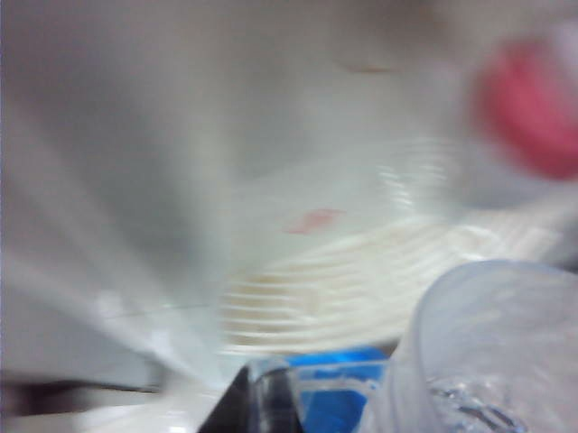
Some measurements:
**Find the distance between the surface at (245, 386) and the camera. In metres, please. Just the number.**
0.09

